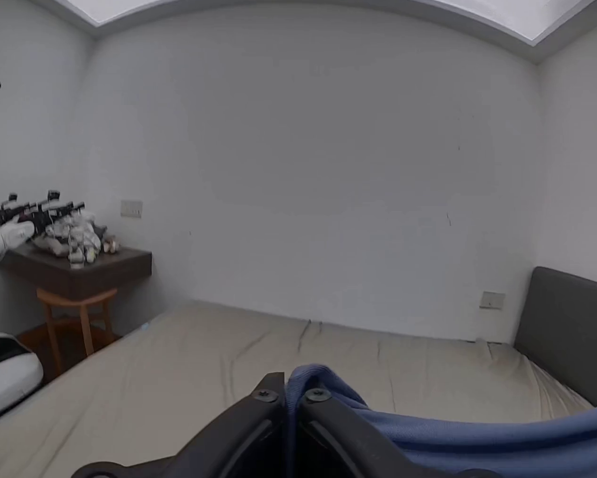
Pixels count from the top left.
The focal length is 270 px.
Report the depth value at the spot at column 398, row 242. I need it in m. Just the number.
1.30
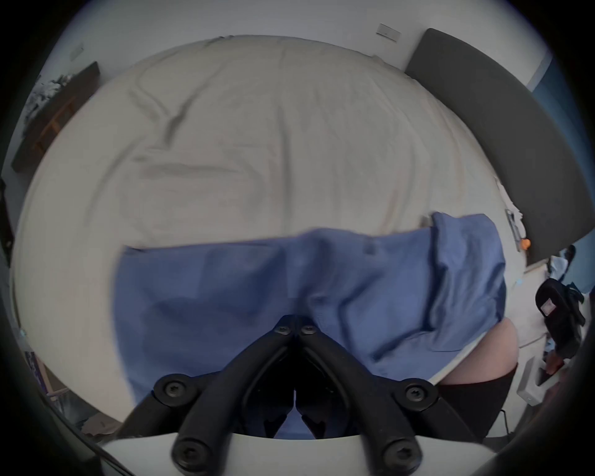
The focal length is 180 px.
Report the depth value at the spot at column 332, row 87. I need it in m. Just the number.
0.28
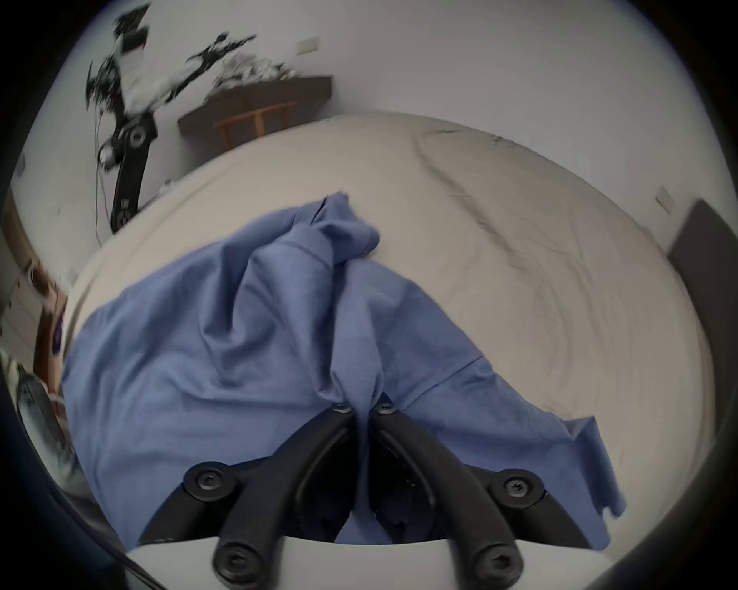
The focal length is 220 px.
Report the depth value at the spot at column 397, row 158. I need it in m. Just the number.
0.36
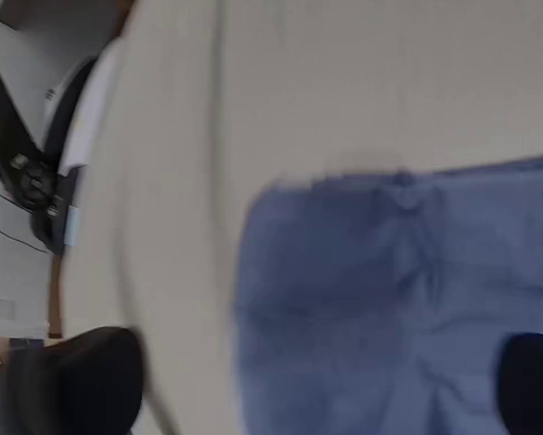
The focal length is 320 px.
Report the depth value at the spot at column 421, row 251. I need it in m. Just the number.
0.15
